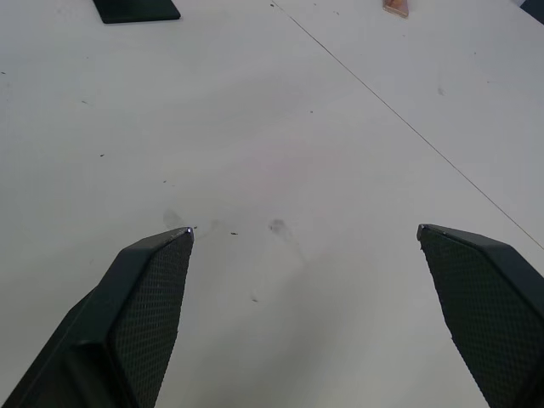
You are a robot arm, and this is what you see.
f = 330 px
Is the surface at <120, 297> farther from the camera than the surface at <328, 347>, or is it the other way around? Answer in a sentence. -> The surface at <328, 347> is the more distant one.
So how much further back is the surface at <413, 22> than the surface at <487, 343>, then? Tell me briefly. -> Close to 304 mm.
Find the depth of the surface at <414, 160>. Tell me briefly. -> 245 mm or so.
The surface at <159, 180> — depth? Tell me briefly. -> 173 mm.
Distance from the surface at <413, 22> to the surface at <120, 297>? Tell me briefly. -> About 428 mm.
